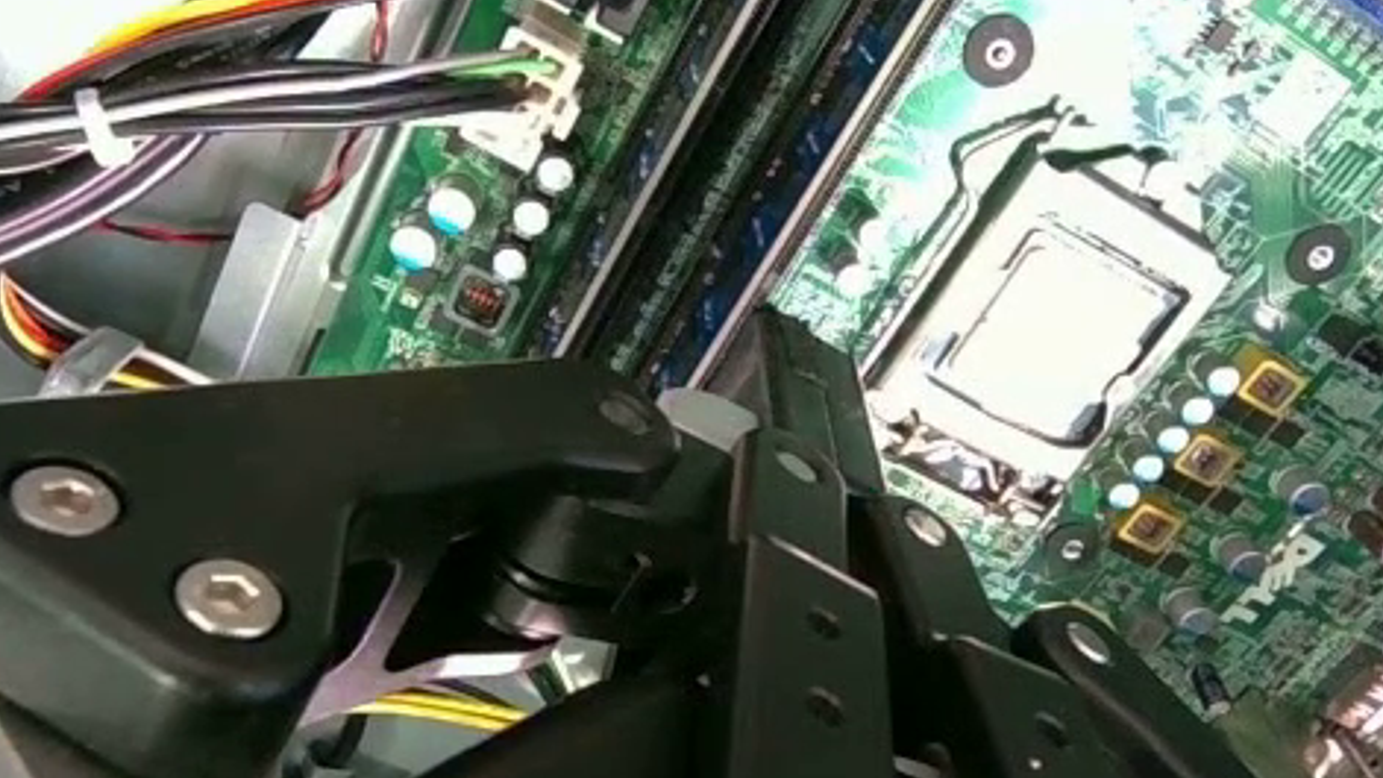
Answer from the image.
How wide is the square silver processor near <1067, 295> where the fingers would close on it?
2.2 inches
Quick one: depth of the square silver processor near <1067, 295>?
8.3 inches
